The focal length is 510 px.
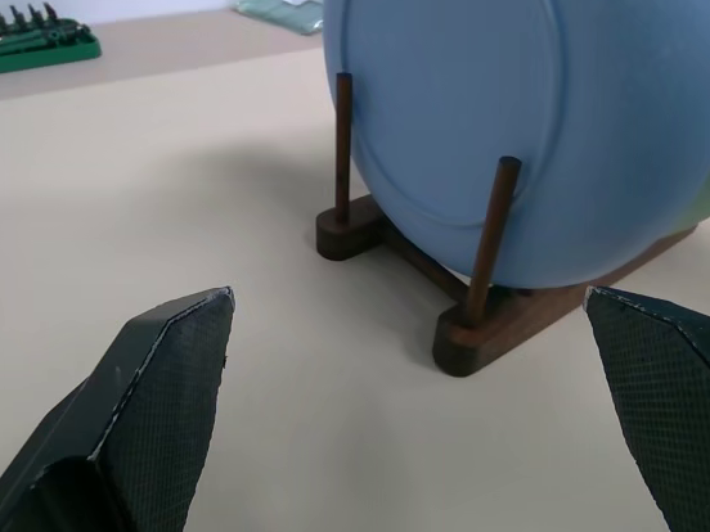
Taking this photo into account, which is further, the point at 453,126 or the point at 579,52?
the point at 453,126

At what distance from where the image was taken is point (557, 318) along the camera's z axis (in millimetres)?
243

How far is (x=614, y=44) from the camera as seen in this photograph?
5.14 inches

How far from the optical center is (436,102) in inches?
7.46

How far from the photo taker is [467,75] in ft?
0.564

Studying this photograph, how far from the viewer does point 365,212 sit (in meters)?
0.277

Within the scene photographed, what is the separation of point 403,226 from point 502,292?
5.5 cm

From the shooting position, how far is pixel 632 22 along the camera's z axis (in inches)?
5.00

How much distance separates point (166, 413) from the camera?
0.071 m

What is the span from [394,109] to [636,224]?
0.104m

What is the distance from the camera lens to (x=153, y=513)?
6.6 centimetres

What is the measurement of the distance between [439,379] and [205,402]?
146mm

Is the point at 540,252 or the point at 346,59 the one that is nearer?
the point at 540,252

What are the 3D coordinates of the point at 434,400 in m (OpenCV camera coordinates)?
(0.032, 0.055, 0.206)

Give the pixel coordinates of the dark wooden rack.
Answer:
(467, 330)

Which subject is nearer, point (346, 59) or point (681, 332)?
point (681, 332)

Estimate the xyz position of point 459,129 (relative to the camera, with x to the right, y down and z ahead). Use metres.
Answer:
(0.038, -0.050, 0.184)

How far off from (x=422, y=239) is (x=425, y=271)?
1.13 inches
